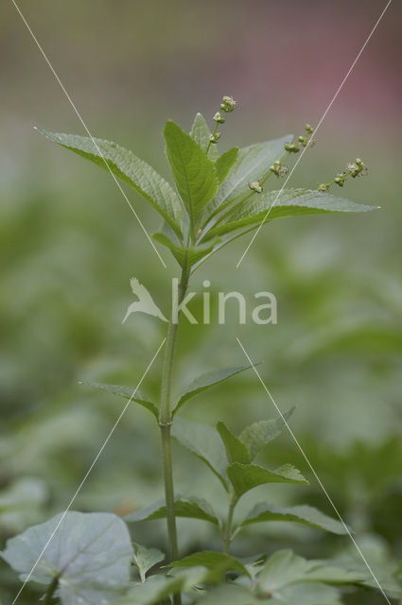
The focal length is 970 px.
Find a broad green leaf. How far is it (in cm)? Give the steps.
Position in the image: (282, 208)
Opposite edges: (208, 233), (375, 206)
Apparent size = √((375 − 208)² + (233 − 206)²) = 169 px
Real size ≈ 5.8 cm
Distance = focal length × real size ÷ apparent size = 970 × 5.8 ÷ 169 = 33.3 cm
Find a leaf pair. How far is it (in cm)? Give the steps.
Position in the image: (203, 187)
Opposite edges: (39, 130), (371, 207)
Apparent size = √((371 − 39)² + (207 − 130)²) = 341 px
Real size ≈ 12.1 cm
Distance = focal length × real size ÷ apparent size = 970 × 12.1 ÷ 341 = 34.4 cm
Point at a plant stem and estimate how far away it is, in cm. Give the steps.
Position in the image: (167, 419)
Opposite edges: (176, 600), (184, 260)
Apparent size = √((184 − 176)² + (600 − 260)²) = 340 px
Real size ≈ 12.2 cm
Distance = focal length × real size ÷ apparent size = 970 × 12.2 ÷ 340 = 34.8 cm
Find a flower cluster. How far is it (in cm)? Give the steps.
Position in the image: (220, 117)
Opposite edges: (208, 148), (231, 96)
Apparent size = √((231 − 208)² + (148 − 96)²) = 57 px
Real size ≈ 2.0 cm
Distance = focal length × real size ÷ apparent size = 970 × 2.0 ÷ 57 = 34.0 cm
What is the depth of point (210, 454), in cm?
38.7
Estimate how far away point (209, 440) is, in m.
0.39
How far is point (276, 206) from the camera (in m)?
0.33
